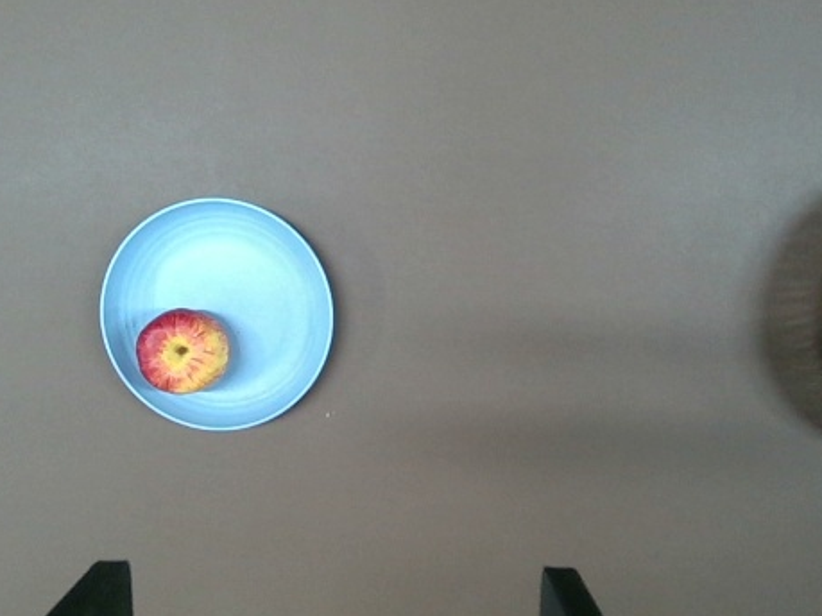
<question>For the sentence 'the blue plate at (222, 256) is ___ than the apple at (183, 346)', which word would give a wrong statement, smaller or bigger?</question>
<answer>smaller</answer>
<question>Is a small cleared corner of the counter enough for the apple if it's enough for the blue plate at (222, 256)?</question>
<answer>yes</answer>
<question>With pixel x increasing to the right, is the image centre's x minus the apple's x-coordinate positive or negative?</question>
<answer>positive</answer>
